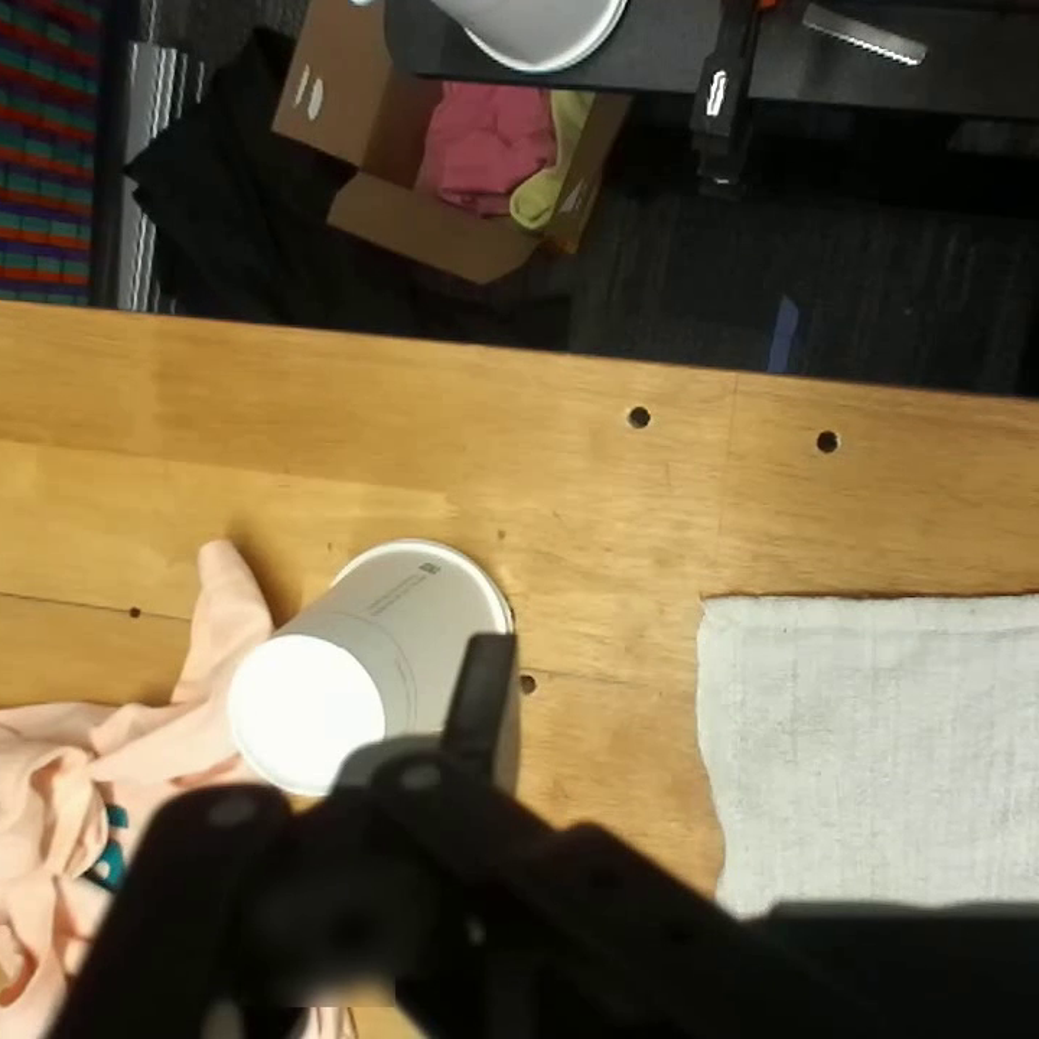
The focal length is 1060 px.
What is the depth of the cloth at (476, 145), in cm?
123.0
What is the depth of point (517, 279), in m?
1.309
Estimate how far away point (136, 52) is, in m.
1.313
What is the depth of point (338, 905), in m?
0.112
